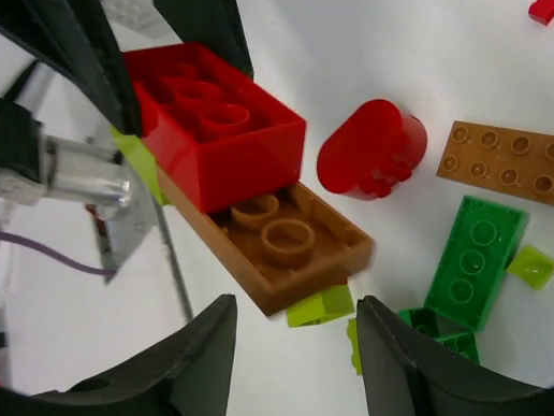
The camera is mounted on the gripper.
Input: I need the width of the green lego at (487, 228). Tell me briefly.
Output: I'd put it at 32 mm.
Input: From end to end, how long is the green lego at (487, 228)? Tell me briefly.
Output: My estimate is 62 mm.
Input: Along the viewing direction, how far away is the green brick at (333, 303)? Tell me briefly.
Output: About 261 mm from the camera.
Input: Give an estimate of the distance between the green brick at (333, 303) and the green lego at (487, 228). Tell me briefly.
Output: About 99 mm.
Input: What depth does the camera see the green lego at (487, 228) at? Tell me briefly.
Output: Approximately 214 mm.
